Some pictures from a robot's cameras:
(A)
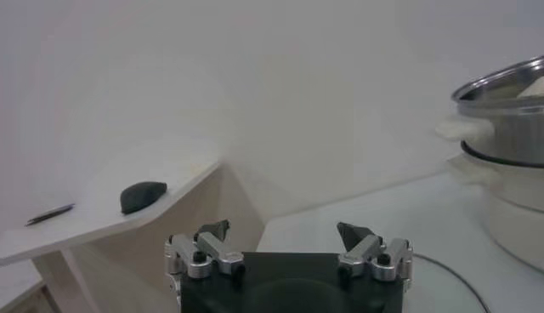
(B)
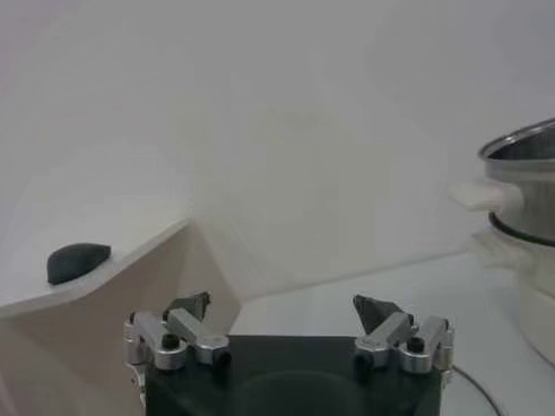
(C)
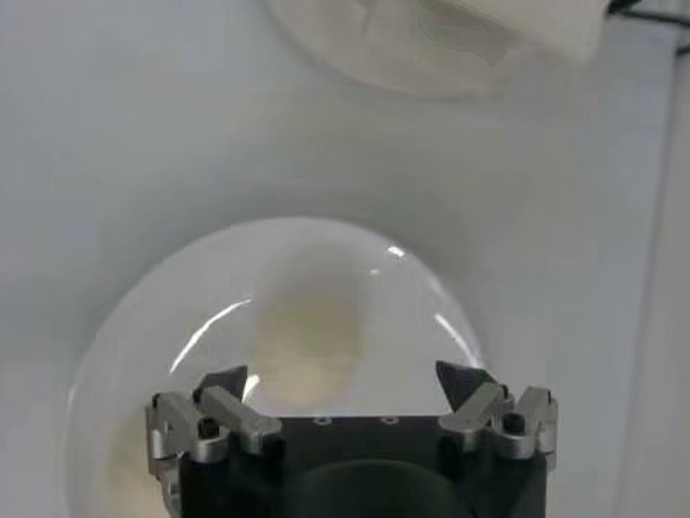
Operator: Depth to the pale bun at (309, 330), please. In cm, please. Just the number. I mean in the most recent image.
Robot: 35.1
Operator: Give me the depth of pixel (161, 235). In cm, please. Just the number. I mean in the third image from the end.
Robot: 84.9
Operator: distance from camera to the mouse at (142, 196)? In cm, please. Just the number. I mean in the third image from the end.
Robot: 47.9
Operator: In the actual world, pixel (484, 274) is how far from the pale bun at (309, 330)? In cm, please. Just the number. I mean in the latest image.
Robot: 16.2
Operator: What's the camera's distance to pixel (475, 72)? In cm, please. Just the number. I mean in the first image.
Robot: 60.0
